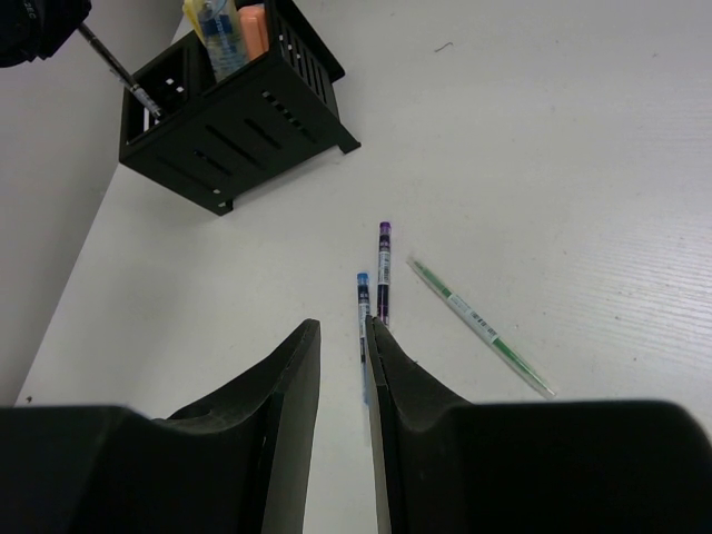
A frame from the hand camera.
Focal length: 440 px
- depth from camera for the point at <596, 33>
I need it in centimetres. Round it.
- Maybe 36 centimetres.
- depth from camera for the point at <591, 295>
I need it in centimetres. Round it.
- Maybe 30 centimetres.
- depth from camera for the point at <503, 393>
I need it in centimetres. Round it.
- Maybe 31 centimetres.
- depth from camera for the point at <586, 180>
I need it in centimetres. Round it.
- Maybe 33 centimetres.
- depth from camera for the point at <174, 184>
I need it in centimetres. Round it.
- Maybe 43 centimetres.
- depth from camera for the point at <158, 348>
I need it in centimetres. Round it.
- Maybe 49 centimetres.
